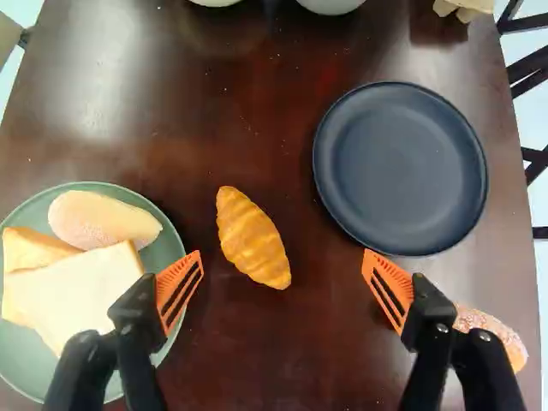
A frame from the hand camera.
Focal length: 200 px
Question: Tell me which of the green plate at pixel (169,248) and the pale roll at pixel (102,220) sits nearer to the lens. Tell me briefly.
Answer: That would be the pale roll.

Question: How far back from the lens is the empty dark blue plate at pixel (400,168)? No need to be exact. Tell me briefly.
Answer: 30 cm.

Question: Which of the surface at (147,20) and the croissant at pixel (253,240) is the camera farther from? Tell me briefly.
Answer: The farther one is the surface at (147,20).

